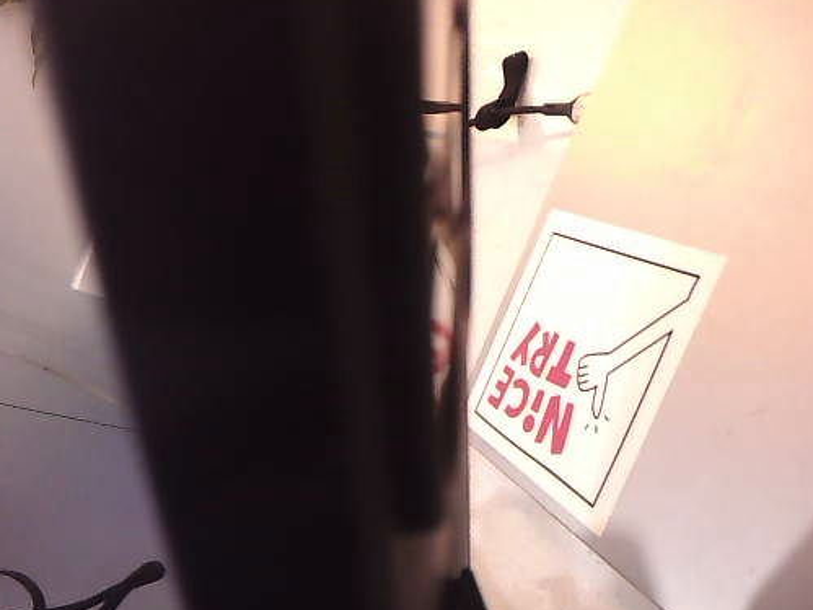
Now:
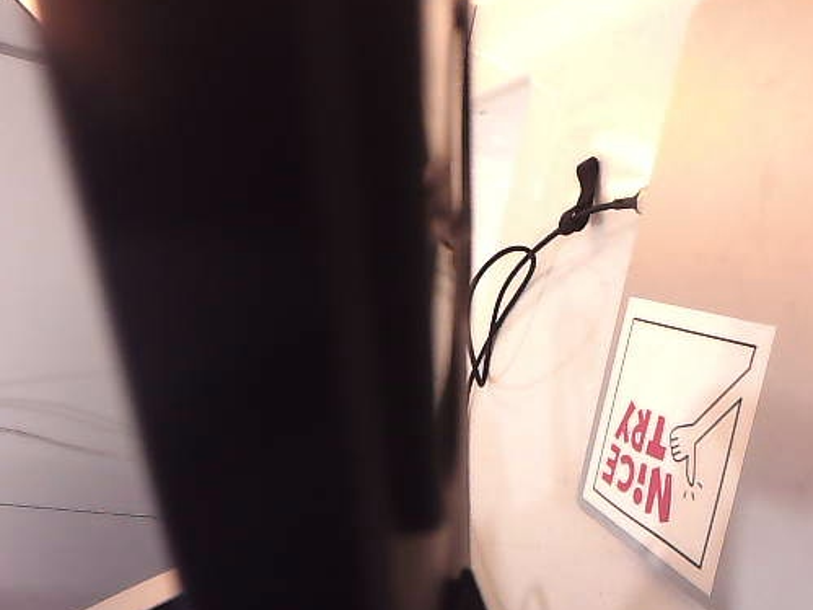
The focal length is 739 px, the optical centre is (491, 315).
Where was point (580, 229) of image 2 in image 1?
[498, 126]
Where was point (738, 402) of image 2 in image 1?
[668, 334]
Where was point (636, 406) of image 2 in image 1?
[541, 328]
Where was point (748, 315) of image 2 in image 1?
[694, 242]
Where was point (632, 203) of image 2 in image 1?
[566, 109]
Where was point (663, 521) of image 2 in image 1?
[556, 452]
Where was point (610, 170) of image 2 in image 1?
[540, 73]
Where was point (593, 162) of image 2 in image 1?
[523, 57]
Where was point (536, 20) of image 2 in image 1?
out of view
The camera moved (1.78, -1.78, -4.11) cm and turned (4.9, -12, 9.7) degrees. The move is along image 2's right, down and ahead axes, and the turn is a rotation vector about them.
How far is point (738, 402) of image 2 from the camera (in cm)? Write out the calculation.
Match in image 1: (668, 334)
Lens distortion: small
Corrected for the turn = (668, 334) rotated by (-4.9, 12, -9.7) degrees = (850, 355)
Disparity in x = 850 - 738 = 112 px
Pixels from centre = 850 - 491 = 359 px
Depth = (focal length * move right - pixels from centre * move ahead) / disparity = (739 * 1.78 - 359 * (-4.11)) / 112 = (1315.42 - (-1475.49)) / 112 = 2790.91 / 112 = 24.9 cm
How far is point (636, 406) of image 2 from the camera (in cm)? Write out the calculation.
Match in image 1: (541, 328)
Lens distortion: small
Corrected for the turn = (541, 328) rotated by (-4.9, 12, -9.7) degrees = (708, 371)
Disparity in x = 708 - 636 = 72 px
Pixels from centre = 708 - 491 = 217 px
Depth = (focal length * move right - pixels from centre * move ahead) / disparity = (739 * 1.78 - 217 * (-4.11)) / 72 = (1315.42 - (-891.87)) / 72 = 2207.29 / 72 = 30.7 cm
